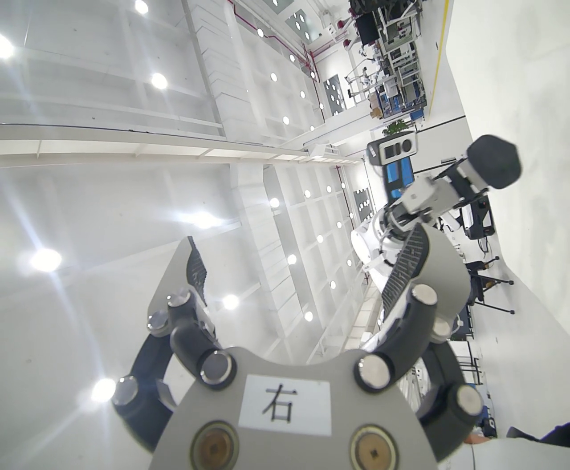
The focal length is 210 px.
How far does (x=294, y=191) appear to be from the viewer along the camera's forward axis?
4957mm

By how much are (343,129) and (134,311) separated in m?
5.032

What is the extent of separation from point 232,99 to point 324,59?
383.3 centimetres

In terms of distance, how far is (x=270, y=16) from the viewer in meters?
5.042

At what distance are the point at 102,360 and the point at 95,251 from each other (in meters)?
1.149

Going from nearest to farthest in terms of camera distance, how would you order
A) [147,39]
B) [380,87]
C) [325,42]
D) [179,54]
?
1. [147,39]
2. [179,54]
3. [380,87]
4. [325,42]

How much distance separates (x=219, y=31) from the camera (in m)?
3.782

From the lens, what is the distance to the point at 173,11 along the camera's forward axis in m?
3.292

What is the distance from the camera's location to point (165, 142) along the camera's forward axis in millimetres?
2512

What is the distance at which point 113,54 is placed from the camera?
2.521 m

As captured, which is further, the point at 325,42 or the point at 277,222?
the point at 325,42

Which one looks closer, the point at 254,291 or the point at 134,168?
the point at 134,168

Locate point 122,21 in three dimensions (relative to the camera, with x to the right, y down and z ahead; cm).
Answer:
(-229.1, -271.9, 259.2)

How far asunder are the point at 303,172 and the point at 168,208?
3.328 m

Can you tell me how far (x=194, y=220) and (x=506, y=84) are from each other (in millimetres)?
3301

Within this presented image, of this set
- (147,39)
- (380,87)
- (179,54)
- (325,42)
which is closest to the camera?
(147,39)

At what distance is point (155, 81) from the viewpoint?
298.4cm

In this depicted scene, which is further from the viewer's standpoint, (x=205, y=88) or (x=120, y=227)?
(x=205, y=88)

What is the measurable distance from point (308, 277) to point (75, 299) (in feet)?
12.966

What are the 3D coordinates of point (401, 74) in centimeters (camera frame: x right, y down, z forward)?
(243.8, -316.3, 450.3)

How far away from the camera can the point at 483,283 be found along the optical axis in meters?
3.010

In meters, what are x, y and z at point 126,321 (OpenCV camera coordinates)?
(-1.817, 1.133, 2.235)

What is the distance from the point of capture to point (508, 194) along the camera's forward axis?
422 millimetres
